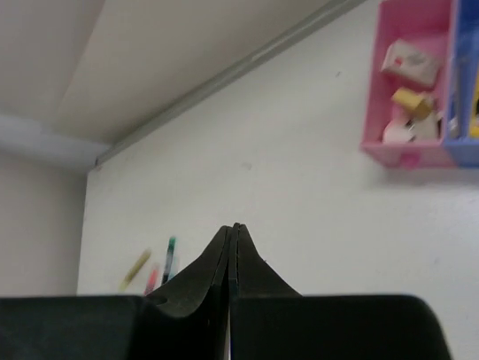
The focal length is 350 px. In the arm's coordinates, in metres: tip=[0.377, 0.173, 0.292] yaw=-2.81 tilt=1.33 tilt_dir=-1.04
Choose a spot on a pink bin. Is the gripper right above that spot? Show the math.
Pink bin: at (419, 16)
Going straight down, the gripper lands at: (419, 284)
Offset right in the picture ≈ 0.064 m
Offset up in the picture ≈ 0.269 m
Picture right, in the arm's axes = (cos(yaw), sin(yaw)) = (cos(-2.81), sin(-2.81)) = (-0.946, -0.326)
Picture up, in the arm's axes = (-sin(yaw), cos(yaw)) = (0.326, -0.946)
Move = offset right × picture right + offset up × picture up = 0.064 × (-0.946, -0.326) + 0.269 × (0.326, -0.946) = (0.027, -0.275) m
Goal = tip + move = (0.377, 0.173) + (0.027, -0.275) = (0.404, -0.102) m
Distance to move = √(0.027² + (-0.275)²) = 0.276 m
Lined up (within 0.02 m)? 0.276 ≥ 0.02, so no
